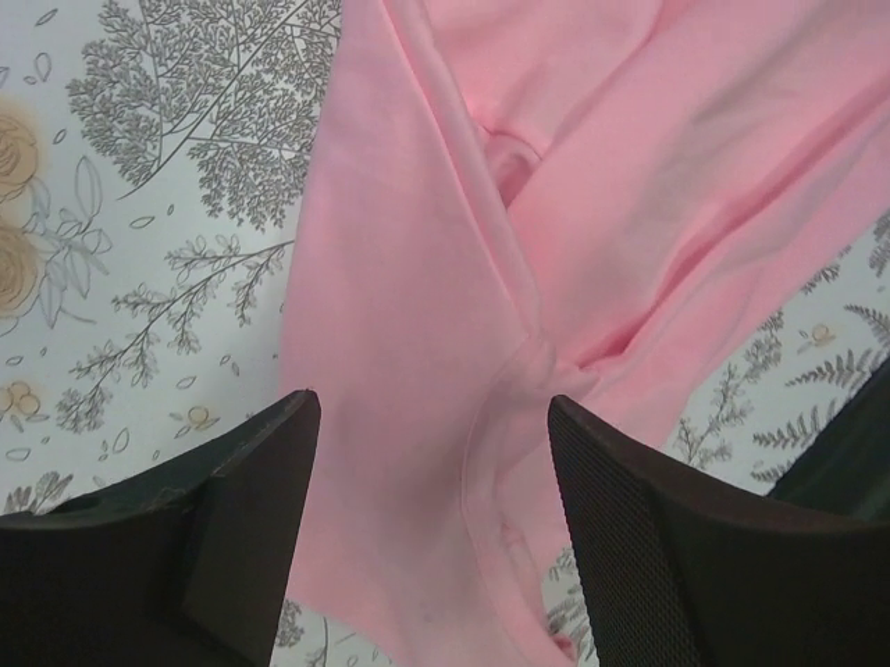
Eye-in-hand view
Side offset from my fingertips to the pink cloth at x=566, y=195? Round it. Right: 2 in.
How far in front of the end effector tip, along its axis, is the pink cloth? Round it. Around 3 in.
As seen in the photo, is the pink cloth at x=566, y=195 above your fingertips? Yes.
